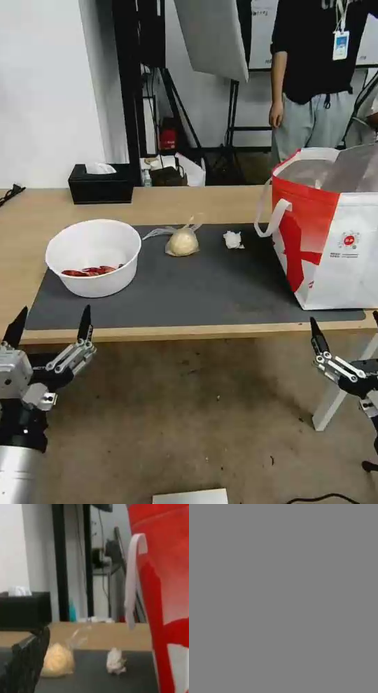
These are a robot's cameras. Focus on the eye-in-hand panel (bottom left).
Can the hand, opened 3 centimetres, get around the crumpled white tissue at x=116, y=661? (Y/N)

N.

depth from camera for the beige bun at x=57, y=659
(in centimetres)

Around 53.2 centimetres.

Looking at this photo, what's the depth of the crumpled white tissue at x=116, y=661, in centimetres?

Around 53.9 centimetres.

